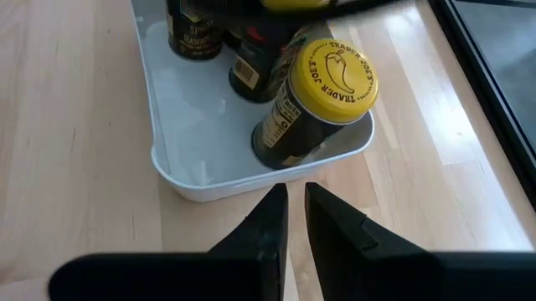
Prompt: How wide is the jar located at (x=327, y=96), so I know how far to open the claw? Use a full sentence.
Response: The estimated width of the jar located at (x=327, y=96) is 41 millimeters.

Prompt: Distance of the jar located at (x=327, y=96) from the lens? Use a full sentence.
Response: The z-distance from the camera to the jar located at (x=327, y=96) is 140 millimeters.

